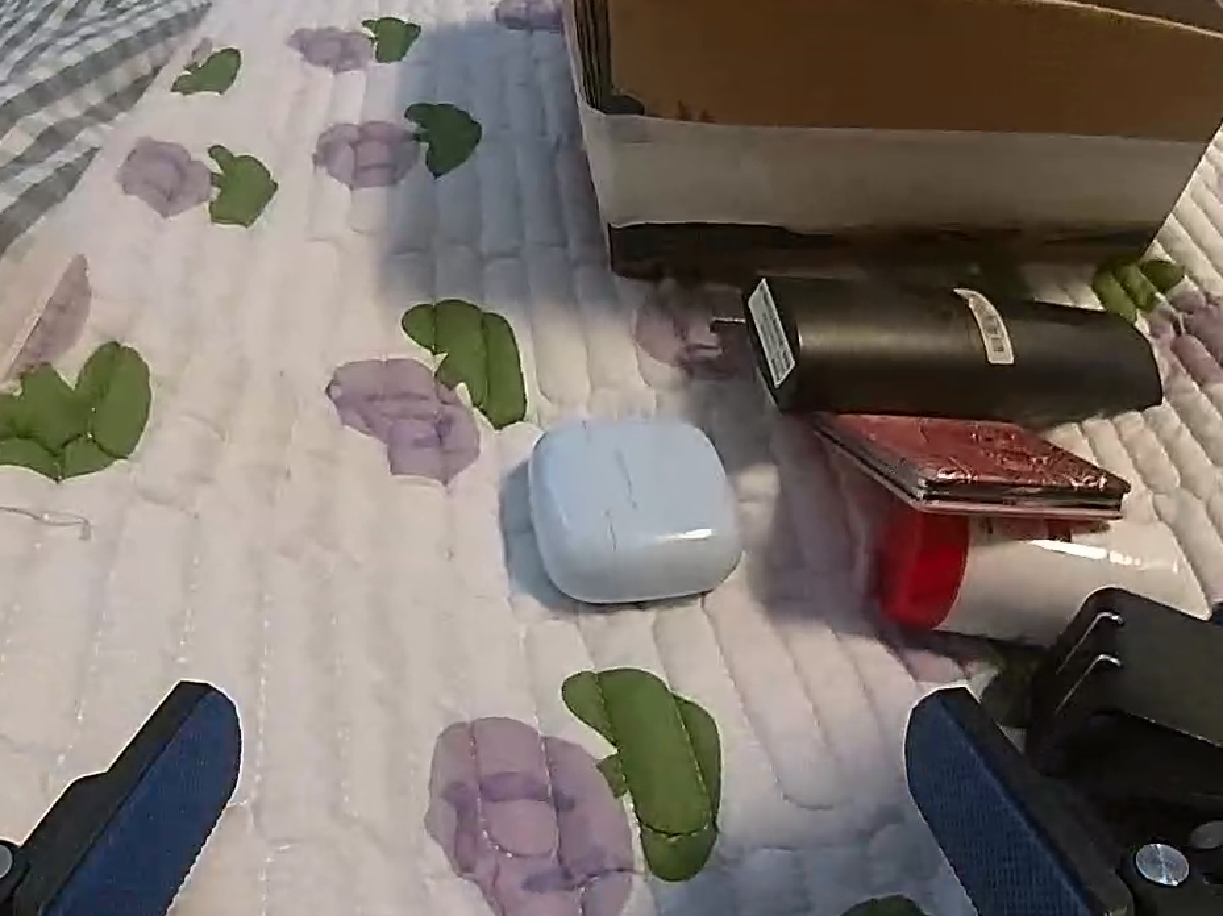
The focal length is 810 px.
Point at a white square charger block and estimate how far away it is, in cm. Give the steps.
Position in the image: (635, 502)
Edge pixels: (533, 520), (733, 499)
Apparent size = sqrt((733 - 533)^2 + (520 - 499)^2) = 201 px
Physical size ≈ 4.8 cm
Distance from the camera = focal length * physical size / apparent size = 810 * 4.8 / 201 = 19.3 cm
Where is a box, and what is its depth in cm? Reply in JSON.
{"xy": [847, 32], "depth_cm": 17.4}
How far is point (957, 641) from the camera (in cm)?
17.9
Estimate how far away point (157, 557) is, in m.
0.130
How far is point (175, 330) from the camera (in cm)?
16.8
